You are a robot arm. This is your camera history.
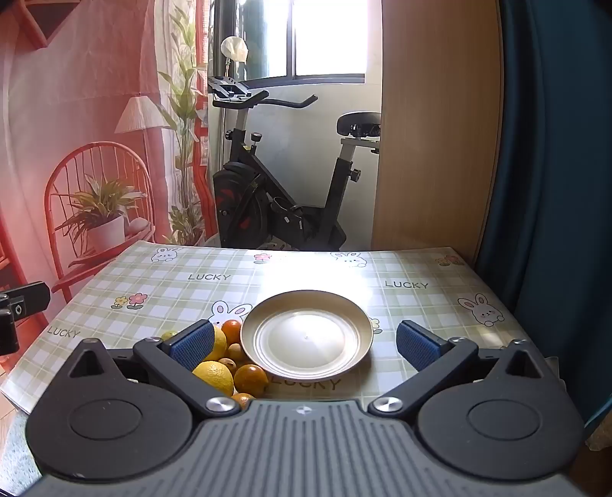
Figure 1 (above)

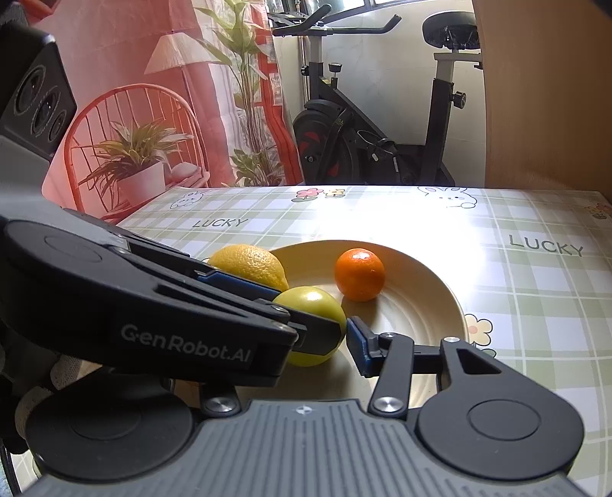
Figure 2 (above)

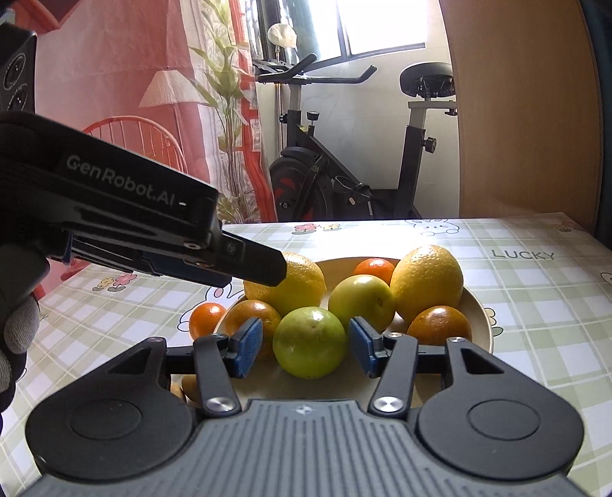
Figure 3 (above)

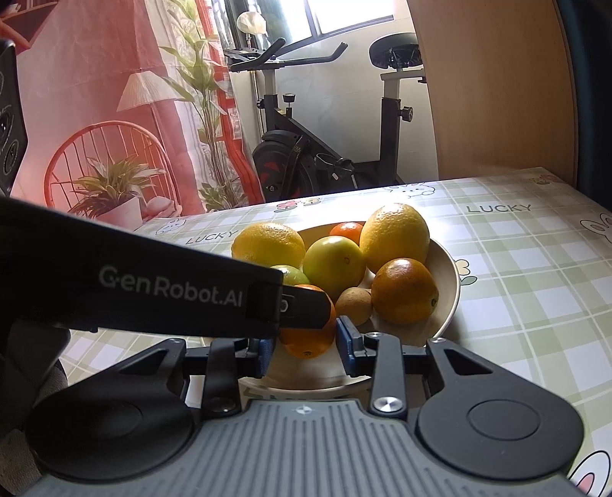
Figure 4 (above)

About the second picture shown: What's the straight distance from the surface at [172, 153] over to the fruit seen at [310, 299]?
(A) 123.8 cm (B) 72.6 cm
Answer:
B
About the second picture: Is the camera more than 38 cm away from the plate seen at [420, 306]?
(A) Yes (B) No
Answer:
B
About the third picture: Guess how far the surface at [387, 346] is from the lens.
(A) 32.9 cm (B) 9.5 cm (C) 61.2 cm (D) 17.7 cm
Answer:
B
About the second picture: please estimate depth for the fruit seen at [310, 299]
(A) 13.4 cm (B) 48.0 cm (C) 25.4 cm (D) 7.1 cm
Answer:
A
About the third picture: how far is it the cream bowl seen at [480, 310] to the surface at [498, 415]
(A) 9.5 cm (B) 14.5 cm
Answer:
B
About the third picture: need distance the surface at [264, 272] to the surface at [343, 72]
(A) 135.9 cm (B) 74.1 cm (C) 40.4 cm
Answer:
A
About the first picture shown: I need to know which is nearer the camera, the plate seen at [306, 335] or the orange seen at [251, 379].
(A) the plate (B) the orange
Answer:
B
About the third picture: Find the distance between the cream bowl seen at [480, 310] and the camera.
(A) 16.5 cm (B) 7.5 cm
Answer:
A
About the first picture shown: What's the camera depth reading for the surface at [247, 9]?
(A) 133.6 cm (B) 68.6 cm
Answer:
A
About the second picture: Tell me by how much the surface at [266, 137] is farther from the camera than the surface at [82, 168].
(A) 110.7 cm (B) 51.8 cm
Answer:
B
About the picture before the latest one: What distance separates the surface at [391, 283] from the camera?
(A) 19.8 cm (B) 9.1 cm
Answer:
A
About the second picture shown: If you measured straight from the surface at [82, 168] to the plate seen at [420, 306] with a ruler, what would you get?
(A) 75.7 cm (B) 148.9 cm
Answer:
A
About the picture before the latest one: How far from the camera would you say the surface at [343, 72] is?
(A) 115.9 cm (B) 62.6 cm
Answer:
A
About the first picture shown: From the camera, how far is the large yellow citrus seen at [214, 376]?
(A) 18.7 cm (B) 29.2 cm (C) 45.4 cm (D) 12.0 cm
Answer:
B
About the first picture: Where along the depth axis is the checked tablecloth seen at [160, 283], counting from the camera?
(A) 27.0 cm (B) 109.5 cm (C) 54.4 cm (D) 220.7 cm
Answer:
C
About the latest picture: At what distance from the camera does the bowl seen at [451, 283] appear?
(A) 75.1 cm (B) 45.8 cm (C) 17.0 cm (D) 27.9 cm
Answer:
C
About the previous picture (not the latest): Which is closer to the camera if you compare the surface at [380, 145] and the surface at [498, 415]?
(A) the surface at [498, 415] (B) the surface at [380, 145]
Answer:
A
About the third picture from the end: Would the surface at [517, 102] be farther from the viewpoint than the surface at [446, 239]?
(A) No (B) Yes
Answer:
B
